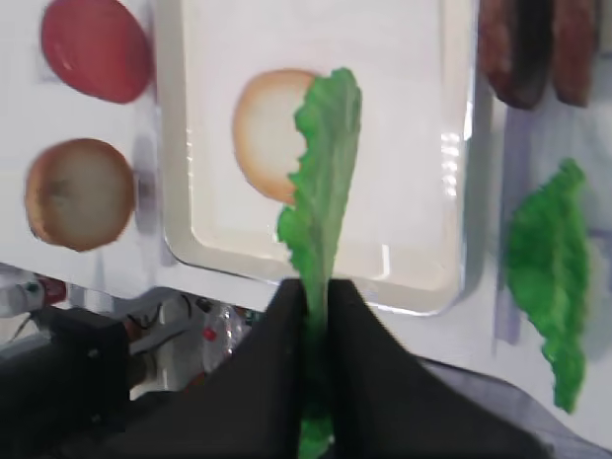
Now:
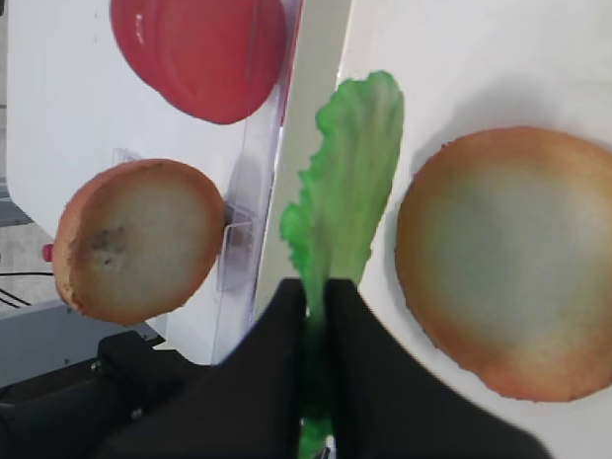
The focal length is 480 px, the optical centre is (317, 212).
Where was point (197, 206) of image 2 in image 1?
[113, 169]
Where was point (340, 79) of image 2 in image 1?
[188, 70]
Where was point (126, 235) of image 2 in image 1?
[70, 186]
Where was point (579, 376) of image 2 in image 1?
hidden
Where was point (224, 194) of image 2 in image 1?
[130, 163]
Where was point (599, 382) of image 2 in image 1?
hidden
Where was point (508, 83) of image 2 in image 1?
[269, 50]
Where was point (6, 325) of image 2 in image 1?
out of view
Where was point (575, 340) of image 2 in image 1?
hidden
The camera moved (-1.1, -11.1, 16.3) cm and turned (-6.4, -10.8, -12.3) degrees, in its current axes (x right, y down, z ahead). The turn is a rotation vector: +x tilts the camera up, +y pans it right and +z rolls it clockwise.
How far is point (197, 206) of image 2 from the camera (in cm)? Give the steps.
Match in image 1: (113, 169)
Lens distortion: small
Corrected for the turn = (113, 169) rotated by (6.4, 10.8, 12.3) degrees = (228, 87)
Parallax in y = 87 - 206 = -119 px
Pixels from centre = 87 - 212 = -125 px
Depth = (focal length × move down - pixels from centre × move ahead) / parallax = (480 × (-11.1) - (-125) × 16.3) / (-119) = (-5328 - (-2037.5)) / (-119) = -3290.5 / (-119) = 27.7 cm
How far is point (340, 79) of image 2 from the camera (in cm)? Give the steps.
Match in image 1: (188, 70)
Lens distortion: small
Corrected for the turn = (188, 70) rotated by (6.4, 10.8, 12.3) degrees = (317, -1)
Parallax in y = -1 - 79 = -80 px
Pixels from centre = -1 - 212 = -213 px
Depth = (focal length × move down - pixels from centre × move ahead) / parallax = (480 × (-11.1) - (-213) × 16.3) / (-80) = (-5328 - (-3471.9)) / (-80) = -1856.1 / (-80) = 23.2 cm
